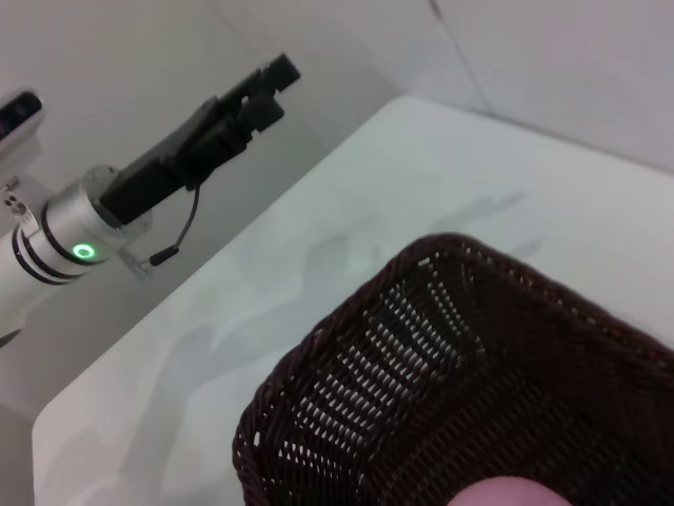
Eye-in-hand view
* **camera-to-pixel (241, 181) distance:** 102.8 centimeters
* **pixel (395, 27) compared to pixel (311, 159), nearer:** pixel (395, 27)
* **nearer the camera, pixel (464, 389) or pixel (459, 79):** pixel (464, 389)
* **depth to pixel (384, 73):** 78.5 centimeters
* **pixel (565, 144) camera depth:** 59.2 centimeters
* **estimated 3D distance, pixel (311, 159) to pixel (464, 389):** 65.6 centimeters
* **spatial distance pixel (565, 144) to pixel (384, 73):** 27.5 centimeters
